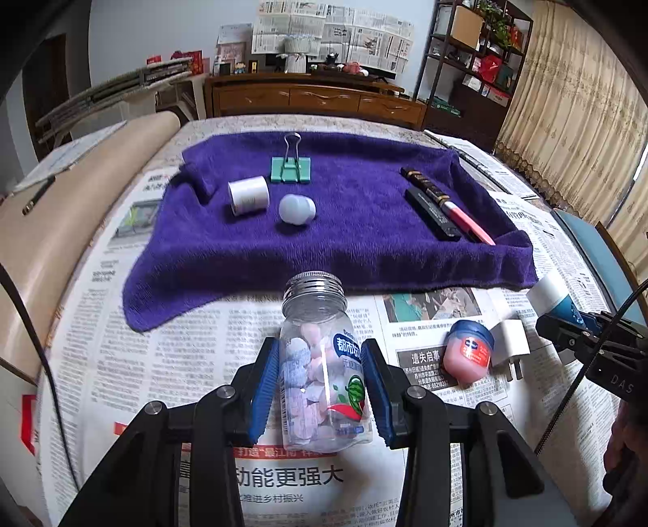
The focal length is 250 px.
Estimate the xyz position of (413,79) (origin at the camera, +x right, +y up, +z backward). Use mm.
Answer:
(905, 1965, -1692)

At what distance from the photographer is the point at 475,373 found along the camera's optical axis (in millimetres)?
127

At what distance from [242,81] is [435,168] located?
1.94 m

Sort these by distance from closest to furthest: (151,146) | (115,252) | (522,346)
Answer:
(522,346) → (115,252) → (151,146)

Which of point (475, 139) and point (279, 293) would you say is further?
point (475, 139)

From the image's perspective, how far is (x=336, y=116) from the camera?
1.70m

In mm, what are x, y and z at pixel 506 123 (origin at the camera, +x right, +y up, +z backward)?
(2007, 1719, -1697)

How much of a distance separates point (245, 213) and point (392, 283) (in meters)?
0.14

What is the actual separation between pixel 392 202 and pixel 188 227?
0.20 metres

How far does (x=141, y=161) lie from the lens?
26.4 cm

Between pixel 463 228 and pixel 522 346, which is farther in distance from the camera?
pixel 463 228

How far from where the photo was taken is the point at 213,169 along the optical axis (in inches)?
8.91

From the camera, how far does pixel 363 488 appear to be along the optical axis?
0.319 ft

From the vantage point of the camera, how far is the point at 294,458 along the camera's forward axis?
0.347ft

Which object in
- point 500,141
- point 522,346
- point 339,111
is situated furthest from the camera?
point 500,141

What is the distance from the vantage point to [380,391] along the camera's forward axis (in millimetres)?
80

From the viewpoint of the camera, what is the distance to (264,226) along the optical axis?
20.0 cm

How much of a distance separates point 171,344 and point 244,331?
0.05 metres

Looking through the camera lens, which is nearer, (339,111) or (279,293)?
(279,293)

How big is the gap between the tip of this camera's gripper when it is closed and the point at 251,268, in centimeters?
6.1

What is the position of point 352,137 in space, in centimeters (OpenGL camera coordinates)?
(4.1, 18.6, -27.9)

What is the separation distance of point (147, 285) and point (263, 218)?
0.11 m

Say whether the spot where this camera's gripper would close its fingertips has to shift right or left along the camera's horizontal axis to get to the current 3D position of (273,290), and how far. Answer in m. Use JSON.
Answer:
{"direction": "left", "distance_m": 0.029}

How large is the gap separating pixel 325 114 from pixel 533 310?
2043mm

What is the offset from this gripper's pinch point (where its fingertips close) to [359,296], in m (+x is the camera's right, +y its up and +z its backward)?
(0.028, 0.025, -0.042)

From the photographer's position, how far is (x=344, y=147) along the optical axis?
285mm

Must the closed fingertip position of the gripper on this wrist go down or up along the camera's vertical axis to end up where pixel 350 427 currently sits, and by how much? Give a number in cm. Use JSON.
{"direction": "down", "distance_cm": 1.8}
